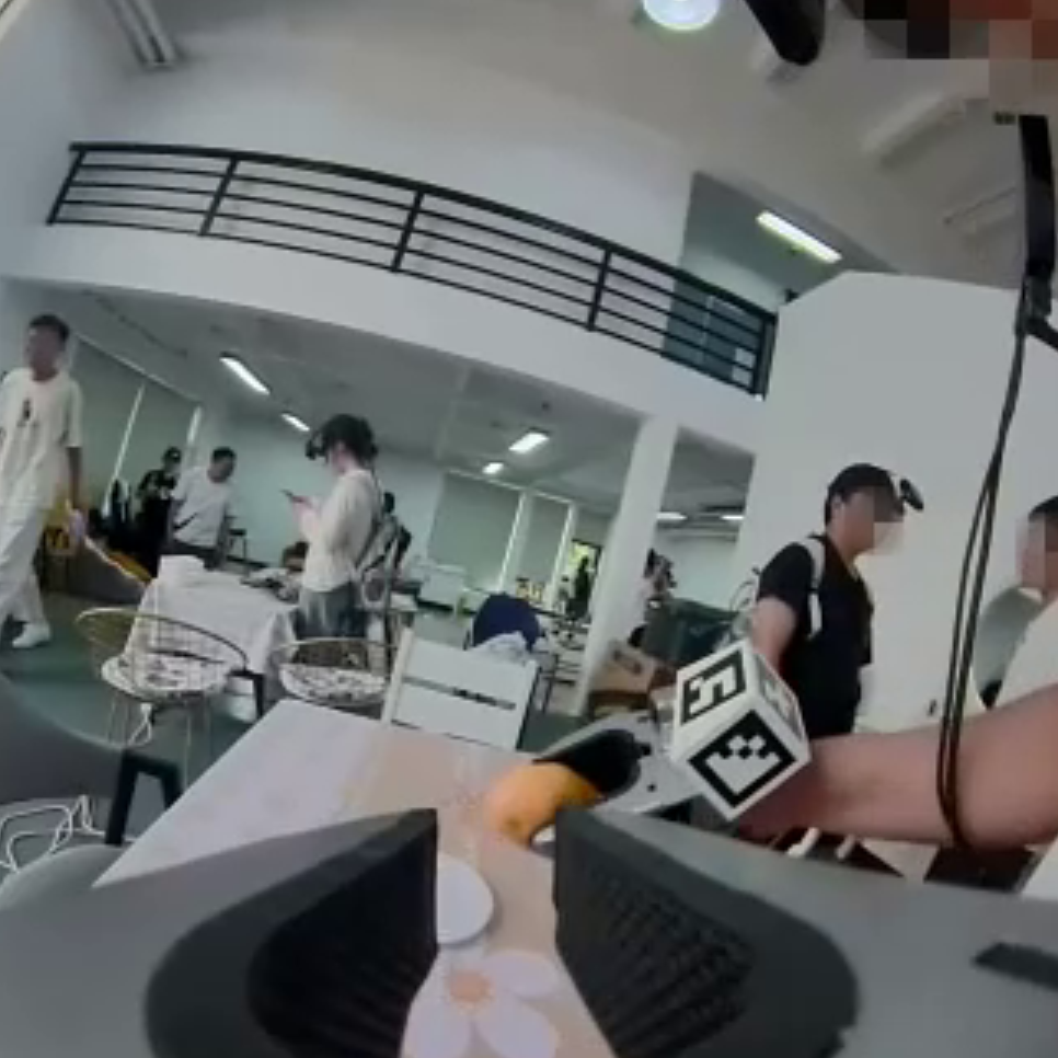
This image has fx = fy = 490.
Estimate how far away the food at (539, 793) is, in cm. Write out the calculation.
Real size ≈ 7.1 cm
Edge pixels: (490, 823), (575, 773)
Apparent size = √((575 − 490)² + (823 − 773)²) = 99 px
Distance = focal length × real size / apparent size = 490 × 7.1 / 99 = 35.1 cm
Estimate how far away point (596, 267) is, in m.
3.524
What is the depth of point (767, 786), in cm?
26.3
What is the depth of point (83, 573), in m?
4.118
